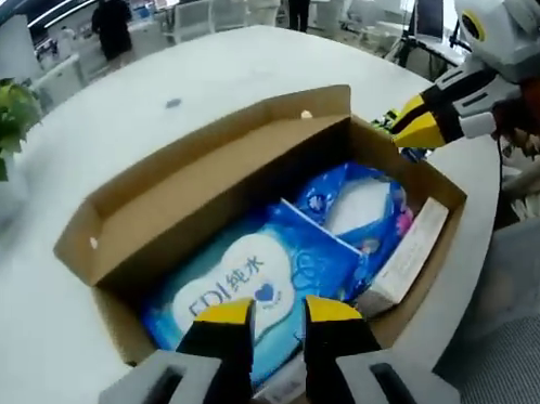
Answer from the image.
Guess how far the point at (157,261) is from the lens. Use a full sentence.
=> The picture puts the point at (157,261) at a depth of 15.9 cm.
I want to know how far the point at (220,195) is from the camera. Tell me briefly.
=> The point at (220,195) is at a depth of 16.9 cm.
Is the point at (399,351) nearer the camera than the point at (182,132), or is it the reverse? Use a full sentence.
=> In the depth comparison of the point at (399,351) and the point at (182,132), the closer one is the point at (399,351).
Find the depth of the point at (132,312). Use a full sentence.
=> The point at (132,312) has a depth from the camera of 14.8 cm.
If I drew a straight line from the point at (157,261) to the point at (132,312), how long would it be? Use a full sentence.
=> The estimated distance from the point at (132,312) to the point at (157,261) is 5.4 cm.
